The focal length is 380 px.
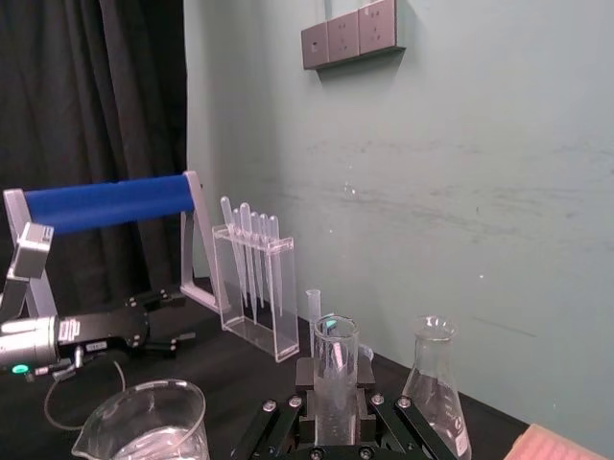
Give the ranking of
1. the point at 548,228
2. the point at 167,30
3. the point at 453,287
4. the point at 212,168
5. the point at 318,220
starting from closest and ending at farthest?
the point at 548,228 → the point at 453,287 → the point at 318,220 → the point at 167,30 → the point at 212,168

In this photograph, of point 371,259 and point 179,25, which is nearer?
point 371,259

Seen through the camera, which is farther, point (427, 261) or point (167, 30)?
point (167, 30)

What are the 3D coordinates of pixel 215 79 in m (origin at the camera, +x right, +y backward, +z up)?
(-0.322, -1.270, 0.531)

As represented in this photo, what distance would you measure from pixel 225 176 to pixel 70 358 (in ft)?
3.172

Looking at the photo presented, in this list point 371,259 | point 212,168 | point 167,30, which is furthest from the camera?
point 212,168

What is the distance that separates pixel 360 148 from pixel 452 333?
0.591 metres

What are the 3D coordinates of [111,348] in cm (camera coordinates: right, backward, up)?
(-24.0, -45.2, -13.6)

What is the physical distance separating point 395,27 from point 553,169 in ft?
1.246

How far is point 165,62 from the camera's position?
3.845ft

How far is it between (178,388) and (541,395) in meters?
0.643

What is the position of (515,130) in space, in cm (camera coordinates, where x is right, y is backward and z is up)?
(33.6, -61.6, 17.3)

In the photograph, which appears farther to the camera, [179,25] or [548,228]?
[179,25]

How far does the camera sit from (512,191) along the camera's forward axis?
2.095 ft

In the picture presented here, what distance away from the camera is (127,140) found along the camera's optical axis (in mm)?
924

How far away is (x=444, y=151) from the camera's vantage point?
71.7 cm

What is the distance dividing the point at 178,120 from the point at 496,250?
102.2 cm

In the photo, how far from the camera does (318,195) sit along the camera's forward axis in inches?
39.64

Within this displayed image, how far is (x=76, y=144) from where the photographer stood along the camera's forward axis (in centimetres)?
106.2

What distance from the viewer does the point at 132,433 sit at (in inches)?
12.91

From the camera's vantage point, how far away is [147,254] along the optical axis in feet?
3.312

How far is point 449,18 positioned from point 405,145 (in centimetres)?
23.4

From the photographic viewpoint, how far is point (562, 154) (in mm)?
573
